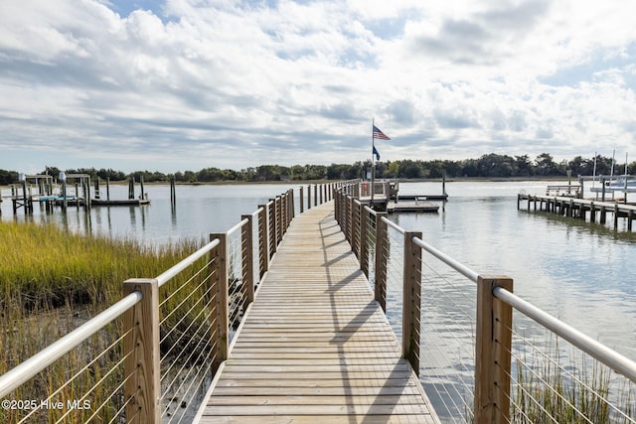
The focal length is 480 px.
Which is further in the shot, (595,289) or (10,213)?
(10,213)

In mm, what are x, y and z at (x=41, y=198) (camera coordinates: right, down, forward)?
(-20354, -1023, 35188)

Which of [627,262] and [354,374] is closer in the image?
[354,374]

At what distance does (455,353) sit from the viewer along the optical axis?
6.84 meters

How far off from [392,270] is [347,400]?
31.3ft

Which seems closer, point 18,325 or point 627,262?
point 18,325

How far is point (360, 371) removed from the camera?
3797 mm

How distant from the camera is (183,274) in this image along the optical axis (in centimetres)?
752

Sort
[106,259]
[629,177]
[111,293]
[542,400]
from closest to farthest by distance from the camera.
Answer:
[542,400], [111,293], [106,259], [629,177]

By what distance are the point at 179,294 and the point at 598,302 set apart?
8.60 metres

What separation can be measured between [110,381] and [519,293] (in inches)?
355

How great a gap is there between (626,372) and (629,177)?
36.8 metres

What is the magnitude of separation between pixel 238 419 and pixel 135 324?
1.19 m

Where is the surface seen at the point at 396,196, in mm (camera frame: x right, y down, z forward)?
(5803, -1183, 35594)

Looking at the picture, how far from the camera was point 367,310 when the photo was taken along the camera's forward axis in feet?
18.2

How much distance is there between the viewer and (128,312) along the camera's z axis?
2.24 meters

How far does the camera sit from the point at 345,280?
709 cm

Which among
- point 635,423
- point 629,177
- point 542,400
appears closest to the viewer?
point 635,423

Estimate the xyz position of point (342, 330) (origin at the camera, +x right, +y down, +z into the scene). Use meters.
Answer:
(0.25, 1.19, 4.83)

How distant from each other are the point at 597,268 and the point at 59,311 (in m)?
13.7

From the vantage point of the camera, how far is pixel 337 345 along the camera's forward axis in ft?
14.4

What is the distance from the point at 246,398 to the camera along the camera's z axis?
3.35 metres

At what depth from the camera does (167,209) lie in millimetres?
37406
